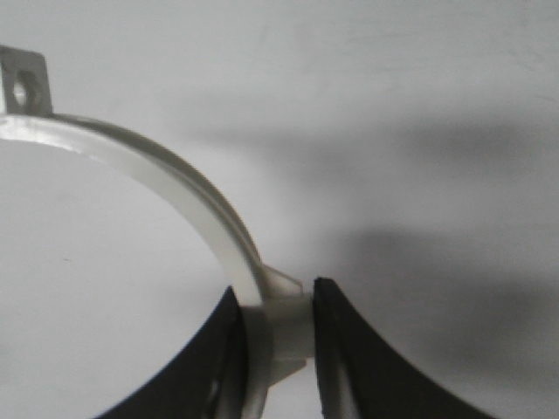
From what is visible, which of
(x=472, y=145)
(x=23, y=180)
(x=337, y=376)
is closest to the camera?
(x=337, y=376)

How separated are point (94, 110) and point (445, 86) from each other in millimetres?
161

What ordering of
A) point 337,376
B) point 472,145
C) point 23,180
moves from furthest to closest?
point 23,180
point 472,145
point 337,376

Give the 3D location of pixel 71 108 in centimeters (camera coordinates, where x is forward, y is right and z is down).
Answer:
(20.6, -9.8, -4.3)

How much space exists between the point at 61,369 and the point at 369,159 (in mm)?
184

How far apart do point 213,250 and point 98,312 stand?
139 millimetres

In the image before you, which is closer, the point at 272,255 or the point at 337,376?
the point at 337,376

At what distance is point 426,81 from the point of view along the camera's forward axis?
18.9 cm

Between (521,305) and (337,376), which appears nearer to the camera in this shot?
(337,376)

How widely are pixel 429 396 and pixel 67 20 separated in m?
0.215

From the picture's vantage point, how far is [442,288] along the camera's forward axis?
19.6 cm

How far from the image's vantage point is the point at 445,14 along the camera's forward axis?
0.611 feet

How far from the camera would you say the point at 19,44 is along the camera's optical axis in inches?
8.10

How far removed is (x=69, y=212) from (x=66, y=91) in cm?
5.8

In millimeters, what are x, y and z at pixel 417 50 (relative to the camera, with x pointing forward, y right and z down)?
(188, 61, -65)

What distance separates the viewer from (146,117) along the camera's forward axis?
20.3cm

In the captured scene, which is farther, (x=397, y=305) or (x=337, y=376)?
(x=397, y=305)

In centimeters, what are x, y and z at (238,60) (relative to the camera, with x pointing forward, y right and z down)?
(19.6, -1.8, -6.3)

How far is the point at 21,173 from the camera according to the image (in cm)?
21.2

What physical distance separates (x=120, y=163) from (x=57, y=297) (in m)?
0.147

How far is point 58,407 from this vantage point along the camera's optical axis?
0.721 ft

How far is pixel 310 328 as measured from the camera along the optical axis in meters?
0.088

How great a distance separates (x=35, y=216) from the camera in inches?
8.38
